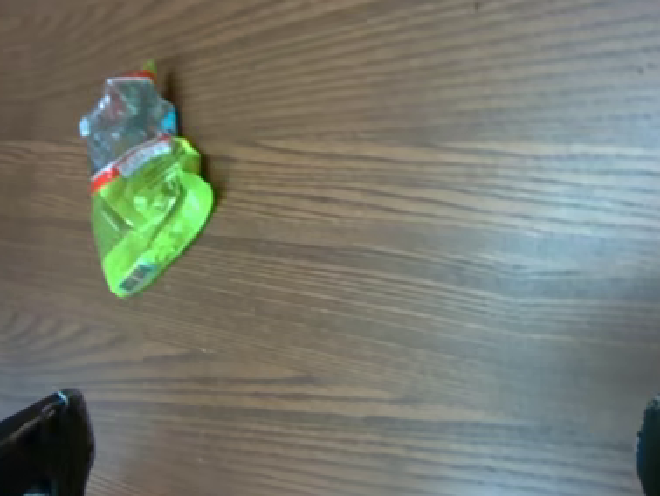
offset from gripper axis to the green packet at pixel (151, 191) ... 15.5 cm left and 8.4 cm down
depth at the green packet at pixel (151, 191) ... 41.0 cm
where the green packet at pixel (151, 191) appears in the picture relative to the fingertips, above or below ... above
